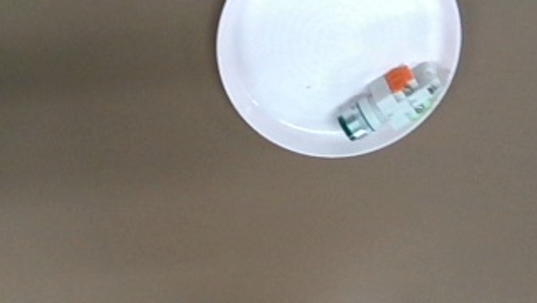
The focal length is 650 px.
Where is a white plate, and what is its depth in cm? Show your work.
Pixel: (341, 4)
Edges: (218, 40), (459, 40)
Span in the image = 459 − 218 = 241 px
True span ≈ 18.5 cm
Distance = focal length × true span / span in the image = 650 × 18.5 / 241 = 49.9 cm
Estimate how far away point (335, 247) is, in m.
0.604
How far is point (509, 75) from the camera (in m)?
0.522
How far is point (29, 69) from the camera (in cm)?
50.8
